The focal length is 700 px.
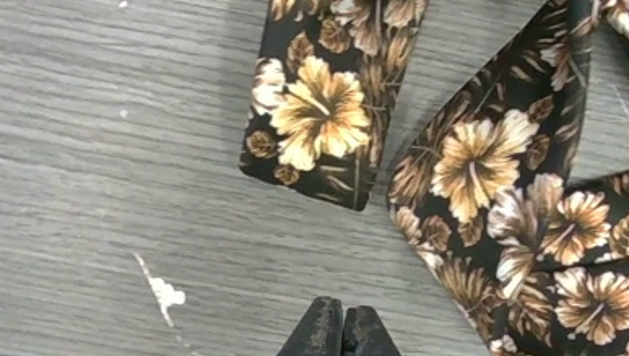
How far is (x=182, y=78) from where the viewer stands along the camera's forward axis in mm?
204

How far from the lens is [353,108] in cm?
18.0

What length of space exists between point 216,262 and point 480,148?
8.1 cm

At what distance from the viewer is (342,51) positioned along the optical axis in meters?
0.18

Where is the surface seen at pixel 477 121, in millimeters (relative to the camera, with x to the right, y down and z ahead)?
(44, -15, 188)

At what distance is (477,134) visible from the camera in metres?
0.19

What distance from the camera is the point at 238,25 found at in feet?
0.67

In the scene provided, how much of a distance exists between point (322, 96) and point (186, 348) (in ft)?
0.28

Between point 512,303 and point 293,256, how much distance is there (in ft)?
0.21

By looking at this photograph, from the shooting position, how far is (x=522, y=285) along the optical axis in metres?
0.19

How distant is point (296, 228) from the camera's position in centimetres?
20.4

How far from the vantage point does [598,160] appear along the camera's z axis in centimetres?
20.1

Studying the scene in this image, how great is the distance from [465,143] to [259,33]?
0.215ft

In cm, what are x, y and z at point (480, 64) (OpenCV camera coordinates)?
(4.8, -3.2, 20.1)

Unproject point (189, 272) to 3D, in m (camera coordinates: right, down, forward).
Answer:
(-0.036, 0.028, 0.205)

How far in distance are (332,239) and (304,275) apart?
1.3 centimetres

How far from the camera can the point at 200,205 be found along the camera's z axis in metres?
0.20

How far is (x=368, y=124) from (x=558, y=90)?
0.160ft
